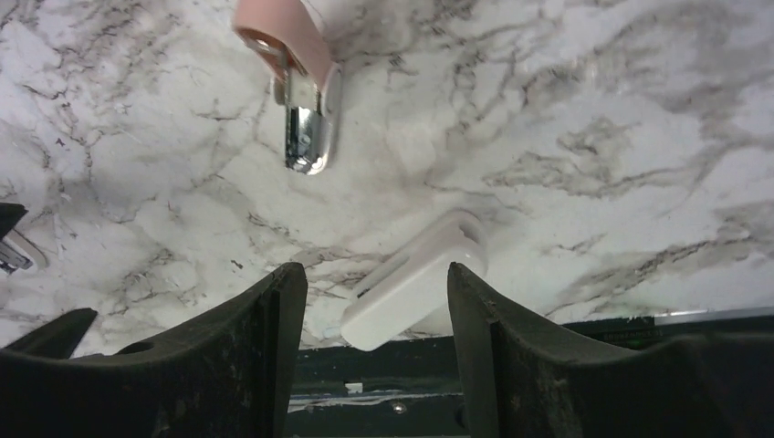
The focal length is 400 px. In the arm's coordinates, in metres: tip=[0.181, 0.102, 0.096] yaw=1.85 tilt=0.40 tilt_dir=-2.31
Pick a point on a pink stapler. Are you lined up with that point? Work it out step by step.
Pink stapler: pixel (275, 27)
Spot straight below the gripper: (413, 177)
Error right in the image ~ -0.035 m
Error up in the image ~ 0.081 m
Image right, in the arm's axes = (cos(yaw), sin(yaw)) = (cos(1.85), sin(1.85)) = (-0.276, 0.961)
Image up, in the arm's axes = (-sin(yaw), cos(yaw)) = (-0.961, -0.276)
Move = error right * image right + error up * image up = -0.035 * (-0.276, 0.961) + 0.081 * (-0.961, -0.276) = (-0.068, -0.056) m
Target = tip + move = (0.181, 0.102) + (-0.068, -0.056) = (0.113, 0.046) m
Distance to move = sqrt((-0.068)**2 + (-0.056)**2) = 0.088 m
Lined up (within 0.02 m)? 0.088 >= 0.02, so no
